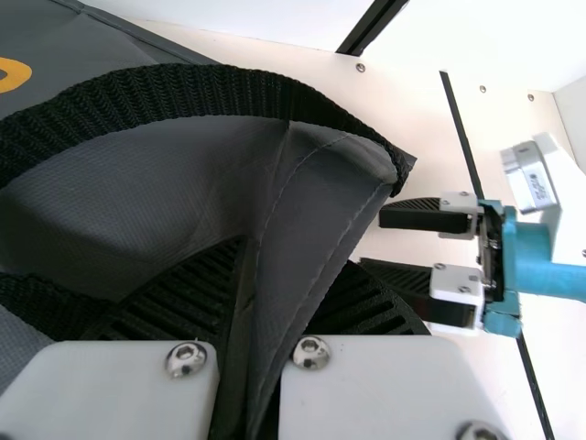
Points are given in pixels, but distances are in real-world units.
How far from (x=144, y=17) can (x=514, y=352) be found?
599 mm

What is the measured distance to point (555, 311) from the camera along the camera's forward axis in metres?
0.526

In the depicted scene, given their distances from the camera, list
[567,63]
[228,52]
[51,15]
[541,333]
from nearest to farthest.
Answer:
1. [51,15]
2. [228,52]
3. [541,333]
4. [567,63]

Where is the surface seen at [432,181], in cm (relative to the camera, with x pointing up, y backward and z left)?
(4.4, -48.6, -19.0)

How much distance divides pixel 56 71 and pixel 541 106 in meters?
0.765

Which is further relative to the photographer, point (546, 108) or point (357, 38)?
point (546, 108)

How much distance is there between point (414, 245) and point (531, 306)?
0.728ft

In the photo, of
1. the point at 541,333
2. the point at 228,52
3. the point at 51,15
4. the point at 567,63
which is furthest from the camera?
the point at 567,63

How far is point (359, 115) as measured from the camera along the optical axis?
46.1 cm

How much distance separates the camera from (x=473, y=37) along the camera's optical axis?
495 millimetres

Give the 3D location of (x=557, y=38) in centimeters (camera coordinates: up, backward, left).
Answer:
(26.4, -53.3, -39.8)

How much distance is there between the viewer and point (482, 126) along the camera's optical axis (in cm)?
57.0

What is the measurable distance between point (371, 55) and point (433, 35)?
0.281ft

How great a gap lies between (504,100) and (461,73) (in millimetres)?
105

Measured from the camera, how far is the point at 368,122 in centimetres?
46.6

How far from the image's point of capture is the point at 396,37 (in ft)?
1.539

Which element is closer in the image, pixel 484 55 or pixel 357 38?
pixel 357 38

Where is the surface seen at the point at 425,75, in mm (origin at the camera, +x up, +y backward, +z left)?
(211, -541, -201)

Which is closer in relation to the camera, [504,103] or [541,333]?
[541,333]

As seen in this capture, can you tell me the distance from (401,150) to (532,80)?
1.215 ft

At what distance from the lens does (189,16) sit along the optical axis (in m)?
0.376

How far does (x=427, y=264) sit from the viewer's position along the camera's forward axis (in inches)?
17.44

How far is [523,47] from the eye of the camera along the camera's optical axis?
0.540 metres
